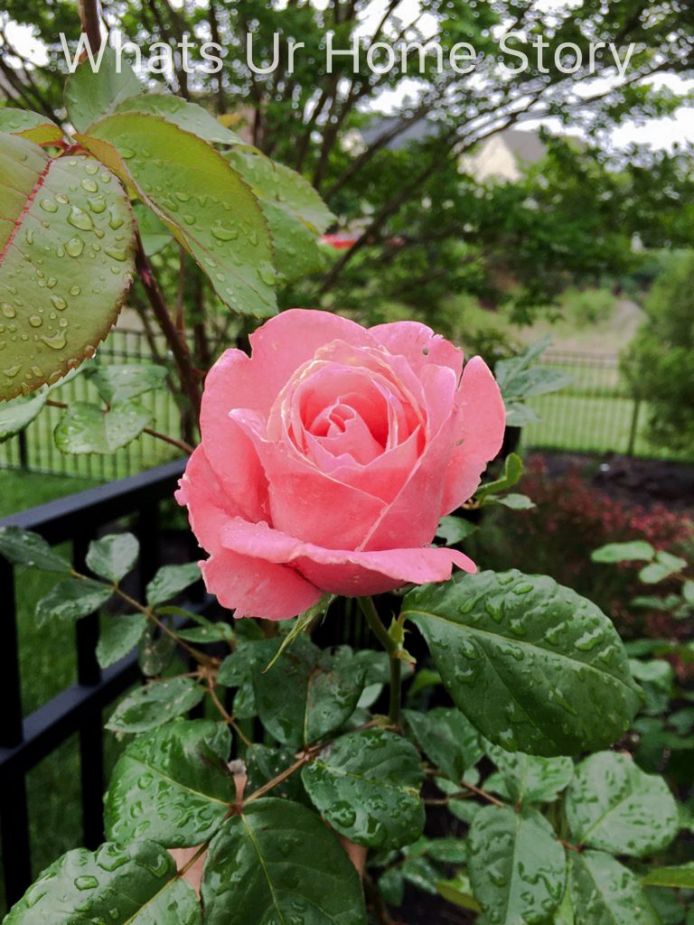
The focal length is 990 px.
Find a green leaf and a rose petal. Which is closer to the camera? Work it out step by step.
Green leaf: pixel (527, 660), depth ≈ 28.4 cm
Rose petal: pixel (343, 562), depth ≈ 23.0 cm
Comparison: 23.0 < 28.4
Answer: rose petal
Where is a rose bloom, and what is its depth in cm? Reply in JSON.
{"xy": [334, 462], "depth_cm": 24.5}
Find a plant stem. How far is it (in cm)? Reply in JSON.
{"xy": [168, 329], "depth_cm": 33.9}
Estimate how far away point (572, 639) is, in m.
0.285
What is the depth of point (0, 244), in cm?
22.2
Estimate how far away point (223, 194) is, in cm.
25.5
